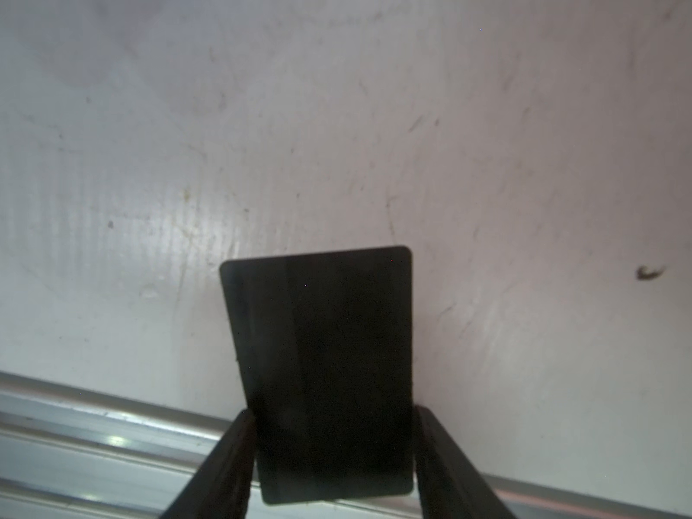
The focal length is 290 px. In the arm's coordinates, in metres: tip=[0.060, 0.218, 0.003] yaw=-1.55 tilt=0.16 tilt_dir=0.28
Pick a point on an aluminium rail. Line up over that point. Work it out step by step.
Aluminium rail: at (65, 431)
Going straight down, the gripper lands at: (326, 423)
Error right in the picture ≈ -0.090 m
Error up in the picture ≈ -0.008 m
Picture right, in the arm's axes = (cos(yaw), sin(yaw)) = (cos(-1.55), sin(-1.55)) = (0.021, -1.000)
Picture up, in the arm's axes = (-sin(yaw), cos(yaw)) = (1.000, 0.021)
Move = error right × picture right + error up × picture up = -0.090 × (0.021, -1.000) + (-0.008) × (1.000, 0.021) = (-0.010, 0.090) m
Target = tip + move = (0.060, 0.218) + (-0.010, 0.090) = (0.050, 0.308) m
Distance to move = √((-0.010)² + 0.090²) = 0.091 m
Lined up before moving (within 0.02 m)? 0.091 ≥ 0.02, so no
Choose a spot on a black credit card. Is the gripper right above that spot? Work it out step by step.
Black credit card: at (321, 350)
Going straight down, the gripper lands at: (326, 423)
Error right in the picture ≈ -0.001 m
Error up in the picture ≈ 0.027 m
Picture right, in the arm's axes = (cos(yaw), sin(yaw)) = (cos(-1.55), sin(-1.55)) = (0.021, -1.000)
Picture up, in the arm's axes = (-sin(yaw), cos(yaw)) = (1.000, 0.021)
Move = error right × picture right + error up × picture up = -0.001 × (0.021, -1.000) + 0.027 × (1.000, 0.021) = (0.027, 0.002) m
Target = tip + move = (0.060, 0.218) + (0.027, 0.002) = (0.087, 0.220) m
Distance to move = √(0.027² + 0.002²) = 0.027 m
Lined up (within 0.02 m)? 0.027 ≥ 0.02, so no
